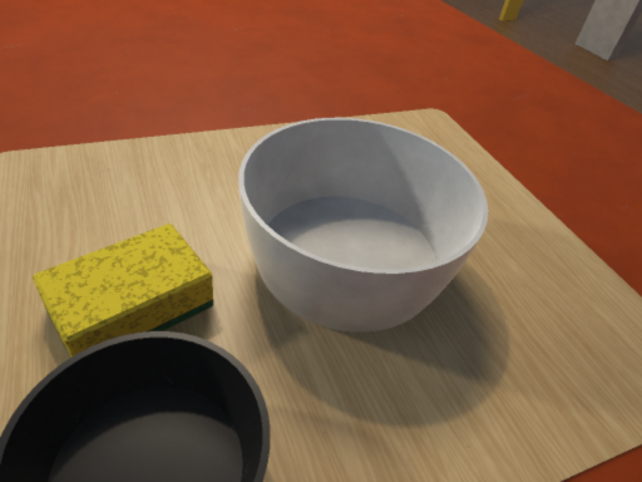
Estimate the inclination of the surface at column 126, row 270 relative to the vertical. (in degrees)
90 deg
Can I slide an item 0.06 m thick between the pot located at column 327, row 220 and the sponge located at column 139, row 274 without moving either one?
no
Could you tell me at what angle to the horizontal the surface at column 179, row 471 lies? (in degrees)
0 deg
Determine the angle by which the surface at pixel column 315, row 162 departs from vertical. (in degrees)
11 deg
